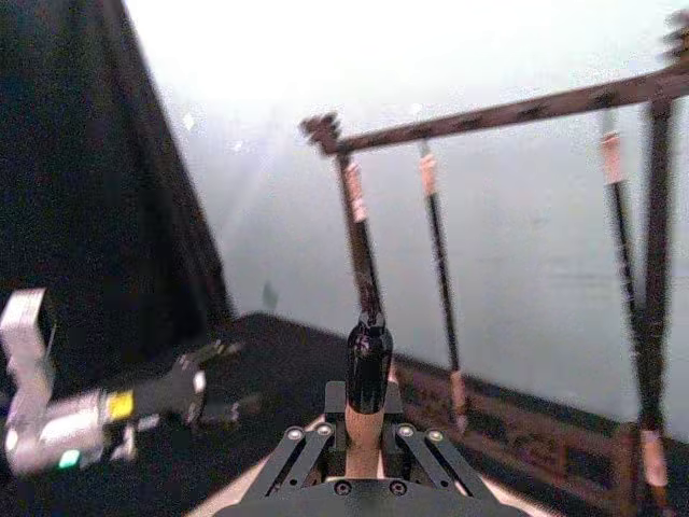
### What distance is the surface at <270, 208> from the camera at (centimeters)? Digits only.
79.7

### What distance is the surface at <601, 191> from the camera at (centimeters)? Digits only.
38.5

### What distance is the surface at <457, 150> from the camera at (centimeters)? Digits only.
47.7

### What distance is the surface at <378, 246> from the camera at (centimeters)? Digits only.
62.4

